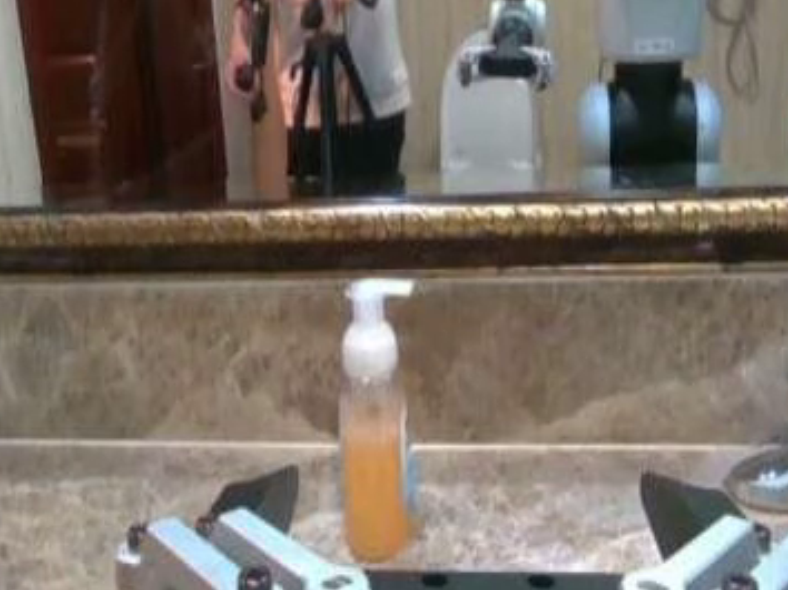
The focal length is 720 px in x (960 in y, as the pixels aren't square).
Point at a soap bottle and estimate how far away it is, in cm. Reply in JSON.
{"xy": [372, 455], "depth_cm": 51.4}
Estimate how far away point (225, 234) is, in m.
0.617
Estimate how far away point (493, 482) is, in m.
0.590
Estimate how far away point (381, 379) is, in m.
0.518
